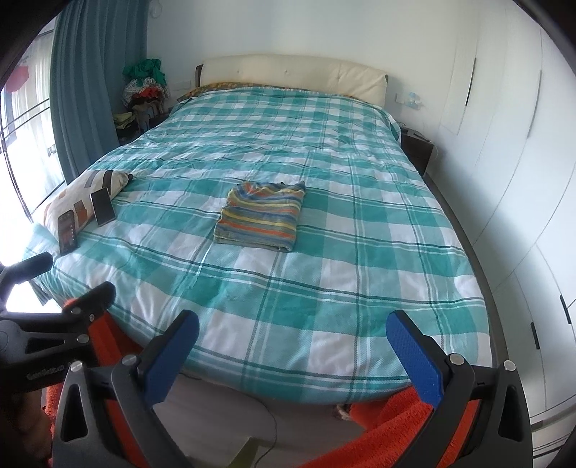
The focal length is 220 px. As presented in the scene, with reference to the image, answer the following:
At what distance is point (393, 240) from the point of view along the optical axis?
1.715 feet

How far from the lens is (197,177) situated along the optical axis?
697 mm

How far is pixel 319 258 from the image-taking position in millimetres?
470

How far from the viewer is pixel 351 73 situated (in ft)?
4.400

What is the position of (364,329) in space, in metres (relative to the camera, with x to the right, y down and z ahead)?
(0.129, 0.146, 0.357)

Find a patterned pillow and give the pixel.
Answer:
(76, 202)

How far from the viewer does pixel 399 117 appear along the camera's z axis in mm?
1645

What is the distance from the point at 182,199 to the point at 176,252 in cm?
22.1

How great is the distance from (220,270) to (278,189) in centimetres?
31.7

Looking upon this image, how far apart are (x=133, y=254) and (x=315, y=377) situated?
1.563 ft

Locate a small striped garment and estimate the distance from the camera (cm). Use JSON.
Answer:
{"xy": [262, 217], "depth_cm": 54.0}

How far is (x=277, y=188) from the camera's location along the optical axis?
0.640m

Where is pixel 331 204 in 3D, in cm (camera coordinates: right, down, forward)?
(11.6, -12.0, 61.4)

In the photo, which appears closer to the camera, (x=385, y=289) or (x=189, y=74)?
(x=385, y=289)

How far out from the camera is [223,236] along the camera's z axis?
49.6 centimetres

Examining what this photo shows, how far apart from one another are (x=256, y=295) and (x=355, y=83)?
182.7 cm

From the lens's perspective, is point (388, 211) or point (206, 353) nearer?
point (206, 353)

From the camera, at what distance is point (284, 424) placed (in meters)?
0.560

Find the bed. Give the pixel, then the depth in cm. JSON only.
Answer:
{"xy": [360, 288], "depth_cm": 42.0}

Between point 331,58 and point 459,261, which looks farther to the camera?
point 331,58
